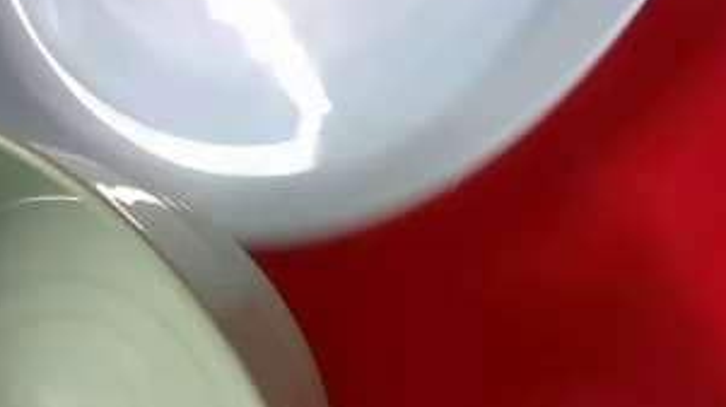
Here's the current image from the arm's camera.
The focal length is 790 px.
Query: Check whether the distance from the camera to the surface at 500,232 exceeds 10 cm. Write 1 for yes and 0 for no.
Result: 1
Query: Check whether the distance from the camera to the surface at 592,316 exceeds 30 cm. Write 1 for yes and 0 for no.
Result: 0
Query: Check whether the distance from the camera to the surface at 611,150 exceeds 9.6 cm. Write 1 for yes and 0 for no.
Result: 1
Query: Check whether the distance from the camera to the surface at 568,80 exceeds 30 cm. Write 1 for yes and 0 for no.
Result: 0
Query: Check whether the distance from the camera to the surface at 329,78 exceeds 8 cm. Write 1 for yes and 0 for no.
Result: 1
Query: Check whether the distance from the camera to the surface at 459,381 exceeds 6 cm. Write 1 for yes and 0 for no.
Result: 1
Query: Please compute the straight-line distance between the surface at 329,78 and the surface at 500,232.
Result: 4.6 cm.
